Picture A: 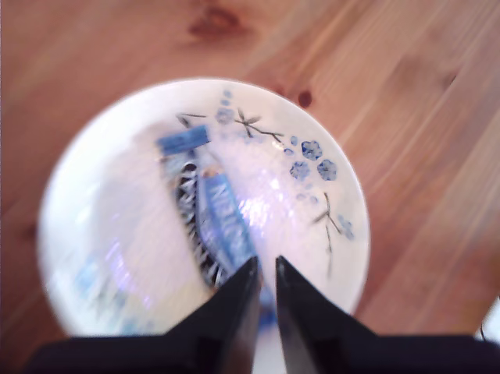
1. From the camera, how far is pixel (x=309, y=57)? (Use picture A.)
11.1 inches.
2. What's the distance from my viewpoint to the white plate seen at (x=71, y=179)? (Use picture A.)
8.1 inches.
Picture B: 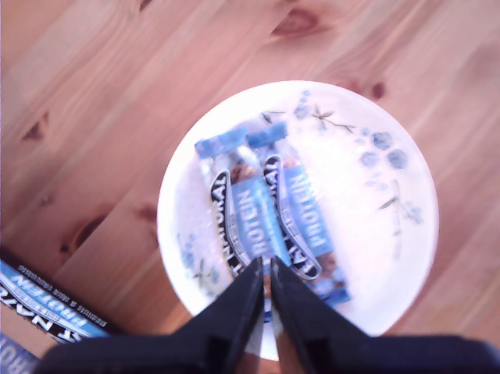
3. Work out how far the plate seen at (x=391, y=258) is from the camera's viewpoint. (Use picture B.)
10.5 inches.
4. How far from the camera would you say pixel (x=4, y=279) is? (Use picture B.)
8.9 inches.
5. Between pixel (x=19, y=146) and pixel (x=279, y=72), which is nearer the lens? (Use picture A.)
Pixel (x=19, y=146).
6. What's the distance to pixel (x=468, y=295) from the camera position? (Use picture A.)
10.8 inches.
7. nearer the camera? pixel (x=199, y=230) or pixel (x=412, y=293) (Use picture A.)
Pixel (x=199, y=230).
